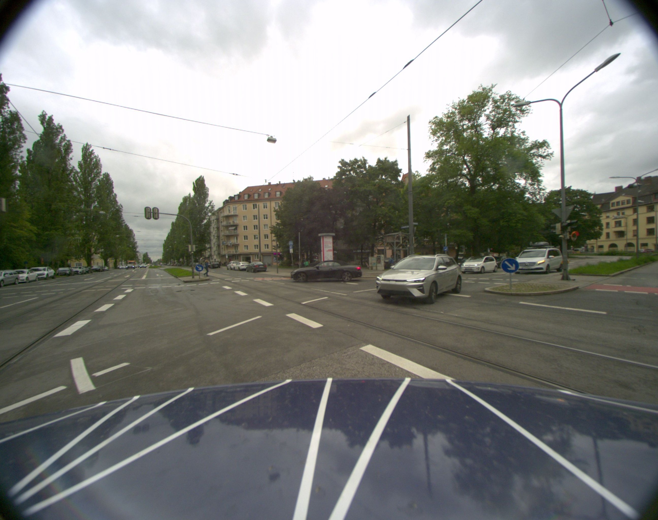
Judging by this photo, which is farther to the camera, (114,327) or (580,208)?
(580,208)

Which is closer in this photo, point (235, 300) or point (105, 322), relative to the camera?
point (105, 322)

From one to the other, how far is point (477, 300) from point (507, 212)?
28.6m

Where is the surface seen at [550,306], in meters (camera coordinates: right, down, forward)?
(6.53, 1.30, 6.84)

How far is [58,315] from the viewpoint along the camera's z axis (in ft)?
24.7

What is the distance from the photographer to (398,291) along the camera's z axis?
288 inches

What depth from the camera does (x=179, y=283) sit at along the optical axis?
17.9 meters

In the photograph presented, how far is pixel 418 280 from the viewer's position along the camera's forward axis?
282 inches

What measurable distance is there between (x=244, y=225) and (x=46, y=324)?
61.0 metres

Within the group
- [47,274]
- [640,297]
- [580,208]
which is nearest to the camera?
[640,297]

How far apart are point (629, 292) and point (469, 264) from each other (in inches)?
441

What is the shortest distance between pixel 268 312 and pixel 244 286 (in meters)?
7.89

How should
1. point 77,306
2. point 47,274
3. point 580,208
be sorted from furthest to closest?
point 580,208
point 47,274
point 77,306

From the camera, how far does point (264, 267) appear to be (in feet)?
96.5

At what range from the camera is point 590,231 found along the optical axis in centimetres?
5278

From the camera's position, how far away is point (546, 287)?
956cm

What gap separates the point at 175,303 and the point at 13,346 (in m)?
4.74

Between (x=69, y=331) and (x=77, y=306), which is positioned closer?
(x=69, y=331)

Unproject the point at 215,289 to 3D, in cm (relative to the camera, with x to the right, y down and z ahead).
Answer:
(-668, 155, 1341)

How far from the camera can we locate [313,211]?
30.4 metres

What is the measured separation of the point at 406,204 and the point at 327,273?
2351 cm

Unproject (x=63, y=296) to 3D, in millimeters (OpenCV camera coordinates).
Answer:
(-14212, 1801, 12322)

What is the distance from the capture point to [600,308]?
6.42 metres
